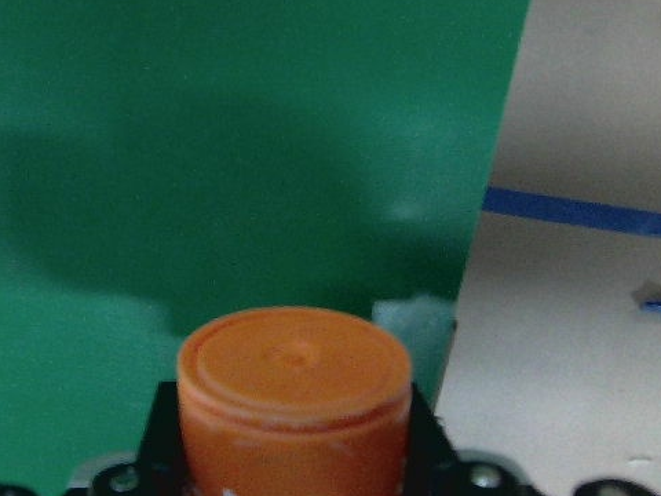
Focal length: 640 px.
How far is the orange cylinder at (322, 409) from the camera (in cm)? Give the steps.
Real size ≈ 4.4 cm
Edges: (179, 409), (408, 409)
Size in pixels = 408 - 179 = 229 px
Distance from the camera = focal length · real size / size in pixels = 640 · 4.4 / 229 = 12.3 cm
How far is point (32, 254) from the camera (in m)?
0.183
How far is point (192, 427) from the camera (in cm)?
12.2
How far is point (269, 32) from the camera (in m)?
0.168
